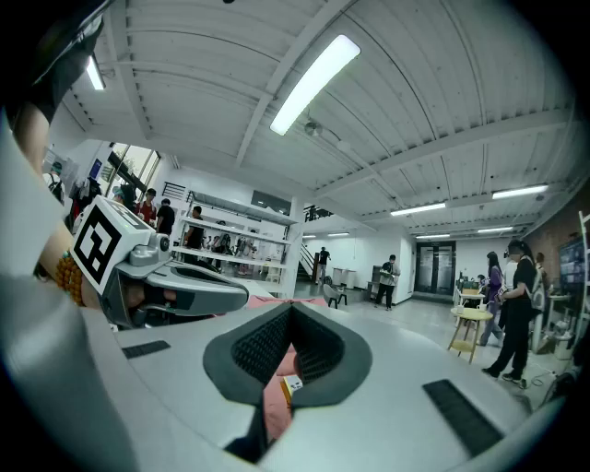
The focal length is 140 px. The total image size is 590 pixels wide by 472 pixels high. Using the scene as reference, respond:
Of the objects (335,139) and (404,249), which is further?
(404,249)

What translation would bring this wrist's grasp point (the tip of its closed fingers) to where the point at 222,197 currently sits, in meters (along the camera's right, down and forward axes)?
(-1.066, -0.607, 1.833)

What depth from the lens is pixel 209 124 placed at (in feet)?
5.606

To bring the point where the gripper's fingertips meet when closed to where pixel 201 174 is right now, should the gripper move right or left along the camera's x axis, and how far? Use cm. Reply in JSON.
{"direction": "left", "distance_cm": 460.6}

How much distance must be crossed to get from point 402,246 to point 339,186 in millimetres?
3685

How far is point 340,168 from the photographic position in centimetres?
247.2

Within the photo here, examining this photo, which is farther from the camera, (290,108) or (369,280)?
(369,280)

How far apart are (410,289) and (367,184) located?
5306mm

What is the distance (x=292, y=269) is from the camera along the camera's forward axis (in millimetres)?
2981

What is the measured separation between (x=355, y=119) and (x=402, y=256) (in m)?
4.857

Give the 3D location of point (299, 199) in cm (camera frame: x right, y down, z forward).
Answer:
(13.0, -83.4, 327.9)

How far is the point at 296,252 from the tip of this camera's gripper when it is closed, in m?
2.951

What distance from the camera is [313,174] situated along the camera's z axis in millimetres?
2853

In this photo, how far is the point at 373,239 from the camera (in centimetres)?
508.4

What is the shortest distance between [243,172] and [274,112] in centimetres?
146.9

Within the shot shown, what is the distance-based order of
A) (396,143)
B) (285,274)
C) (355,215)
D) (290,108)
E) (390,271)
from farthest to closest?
(355,215) > (390,271) > (285,274) > (396,143) > (290,108)

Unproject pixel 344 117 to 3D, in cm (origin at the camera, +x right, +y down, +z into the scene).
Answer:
(65.1, -150.4, 142.5)

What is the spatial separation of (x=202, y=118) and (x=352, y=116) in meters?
2.205

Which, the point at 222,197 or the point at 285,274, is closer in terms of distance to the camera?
the point at 222,197

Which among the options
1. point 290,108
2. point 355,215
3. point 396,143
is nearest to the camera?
point 290,108

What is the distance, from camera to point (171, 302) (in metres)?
0.097

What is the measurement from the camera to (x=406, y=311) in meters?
3.233

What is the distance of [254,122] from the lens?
4.921 feet

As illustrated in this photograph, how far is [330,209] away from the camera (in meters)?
3.813

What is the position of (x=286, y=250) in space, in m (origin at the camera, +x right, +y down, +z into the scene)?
(-0.163, 0.350, 3.027)

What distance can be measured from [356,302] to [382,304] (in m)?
0.882

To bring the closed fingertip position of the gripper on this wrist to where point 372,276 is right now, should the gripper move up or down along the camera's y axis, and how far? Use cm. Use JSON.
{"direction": "down", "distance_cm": 153.5}
